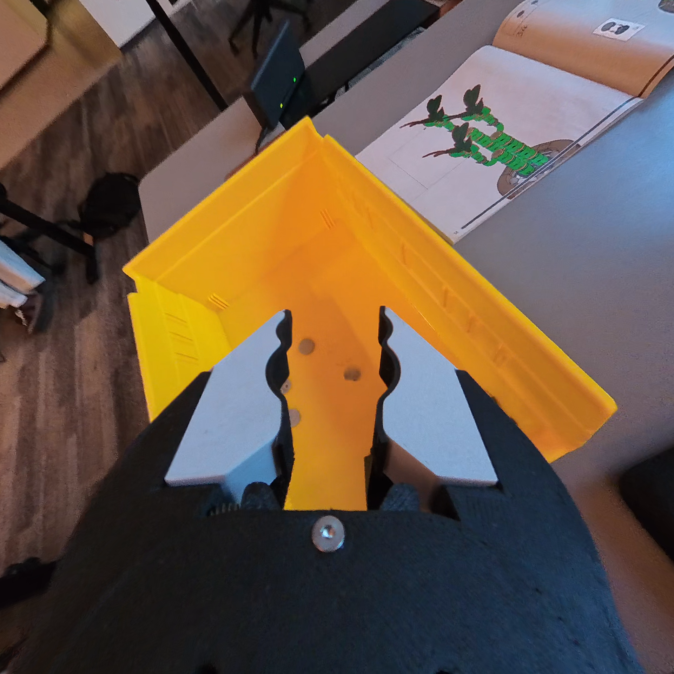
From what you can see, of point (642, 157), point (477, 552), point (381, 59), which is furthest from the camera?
point (381, 59)

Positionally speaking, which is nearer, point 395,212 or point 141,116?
point 395,212

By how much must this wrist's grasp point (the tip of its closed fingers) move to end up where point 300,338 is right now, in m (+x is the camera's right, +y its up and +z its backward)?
(-0.036, -0.016, -0.132)

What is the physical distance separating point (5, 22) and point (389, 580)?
7437 millimetres

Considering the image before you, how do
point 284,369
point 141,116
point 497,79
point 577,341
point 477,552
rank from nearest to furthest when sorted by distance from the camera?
point 477,552 < point 284,369 < point 577,341 < point 497,79 < point 141,116

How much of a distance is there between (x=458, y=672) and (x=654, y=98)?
406 millimetres

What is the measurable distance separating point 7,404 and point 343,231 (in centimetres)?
252.4

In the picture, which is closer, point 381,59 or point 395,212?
point 395,212

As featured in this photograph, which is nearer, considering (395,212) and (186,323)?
(395,212)

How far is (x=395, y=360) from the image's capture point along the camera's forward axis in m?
0.098

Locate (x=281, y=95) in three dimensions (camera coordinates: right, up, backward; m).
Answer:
(-0.081, 0.349, -0.409)

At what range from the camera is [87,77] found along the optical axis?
326.7cm

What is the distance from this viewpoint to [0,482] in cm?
151.3

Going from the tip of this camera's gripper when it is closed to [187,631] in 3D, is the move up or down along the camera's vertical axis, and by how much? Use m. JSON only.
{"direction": "down", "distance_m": 0.056}

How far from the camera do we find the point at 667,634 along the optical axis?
14.8 centimetres

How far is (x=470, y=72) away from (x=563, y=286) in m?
0.275

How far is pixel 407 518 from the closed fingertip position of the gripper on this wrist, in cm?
11.2

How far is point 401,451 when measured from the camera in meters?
0.068

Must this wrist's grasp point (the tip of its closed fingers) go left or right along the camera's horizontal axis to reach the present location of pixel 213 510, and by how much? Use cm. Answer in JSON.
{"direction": "left", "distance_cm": 2.6}

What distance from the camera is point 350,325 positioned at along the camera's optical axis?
0.269 m

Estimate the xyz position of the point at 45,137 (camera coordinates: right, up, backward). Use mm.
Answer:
(-3242, 2219, -3144)

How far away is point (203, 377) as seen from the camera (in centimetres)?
9.1

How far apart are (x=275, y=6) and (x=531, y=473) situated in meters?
2.880

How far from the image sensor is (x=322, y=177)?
0.890 ft

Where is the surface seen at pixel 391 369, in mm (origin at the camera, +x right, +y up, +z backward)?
(19, -11, -100)

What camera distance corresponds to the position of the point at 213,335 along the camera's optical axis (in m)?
0.302

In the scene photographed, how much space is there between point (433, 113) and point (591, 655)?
41.5 cm
